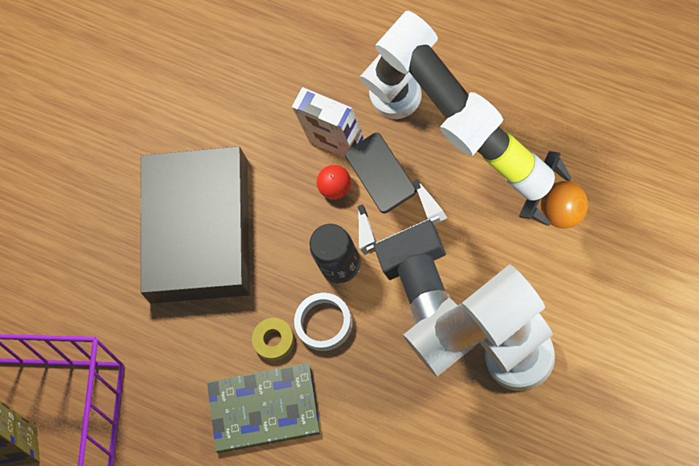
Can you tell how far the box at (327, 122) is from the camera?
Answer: 3.37 meters from the camera.
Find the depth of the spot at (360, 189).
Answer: Somewhere near 3.50 meters.
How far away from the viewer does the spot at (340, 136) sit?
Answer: Maybe 3.41 meters.
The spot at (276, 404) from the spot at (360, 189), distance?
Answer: approx 0.41 meters
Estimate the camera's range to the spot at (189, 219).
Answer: Around 3.47 meters.
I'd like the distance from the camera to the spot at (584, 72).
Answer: Depth: 3.51 meters.
